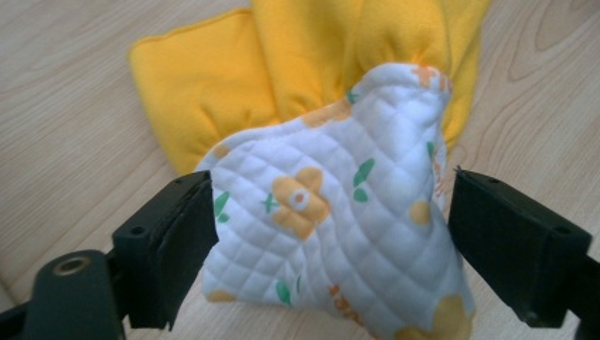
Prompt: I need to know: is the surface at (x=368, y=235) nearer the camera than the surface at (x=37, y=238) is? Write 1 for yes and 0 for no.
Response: 1

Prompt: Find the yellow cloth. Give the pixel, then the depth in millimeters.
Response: (x=312, y=64), 137 mm

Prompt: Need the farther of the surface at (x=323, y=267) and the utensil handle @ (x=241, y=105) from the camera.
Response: not found

